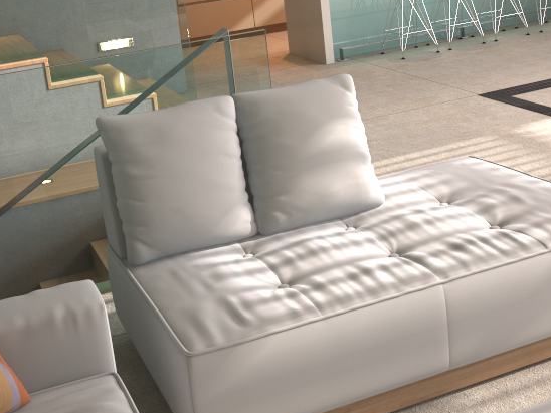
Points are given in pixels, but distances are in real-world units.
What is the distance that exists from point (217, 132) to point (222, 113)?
0.24ft

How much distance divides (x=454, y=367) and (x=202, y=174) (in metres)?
0.99

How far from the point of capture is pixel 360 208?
321cm

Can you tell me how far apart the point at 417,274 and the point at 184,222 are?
782mm

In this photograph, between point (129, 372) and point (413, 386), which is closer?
point (413, 386)

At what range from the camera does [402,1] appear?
24.6 ft

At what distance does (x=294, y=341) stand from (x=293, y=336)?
0.01 metres

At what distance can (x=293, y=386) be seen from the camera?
2.53 meters

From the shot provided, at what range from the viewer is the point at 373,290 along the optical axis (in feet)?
8.58

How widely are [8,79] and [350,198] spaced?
53.9 inches

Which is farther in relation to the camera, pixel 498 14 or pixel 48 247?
pixel 498 14

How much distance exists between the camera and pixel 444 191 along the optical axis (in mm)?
3359

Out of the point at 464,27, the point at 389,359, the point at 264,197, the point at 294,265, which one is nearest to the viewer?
the point at 389,359

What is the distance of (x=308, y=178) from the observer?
310cm

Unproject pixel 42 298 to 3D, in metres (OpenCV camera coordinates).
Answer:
(-0.61, 0.24, 2.36)

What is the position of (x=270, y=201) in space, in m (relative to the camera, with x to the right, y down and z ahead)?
(-0.02, -0.02, 3.09)

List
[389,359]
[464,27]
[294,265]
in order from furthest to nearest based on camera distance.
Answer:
1. [464,27]
2. [294,265]
3. [389,359]

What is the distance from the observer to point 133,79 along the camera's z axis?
3522mm

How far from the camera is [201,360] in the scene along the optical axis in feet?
7.89

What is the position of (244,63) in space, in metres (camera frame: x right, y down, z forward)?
(-0.13, -0.60, 3.69)

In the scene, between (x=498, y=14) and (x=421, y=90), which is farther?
(x=498, y=14)

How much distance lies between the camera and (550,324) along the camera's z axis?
2843mm

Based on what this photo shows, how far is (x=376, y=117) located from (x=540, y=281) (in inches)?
127
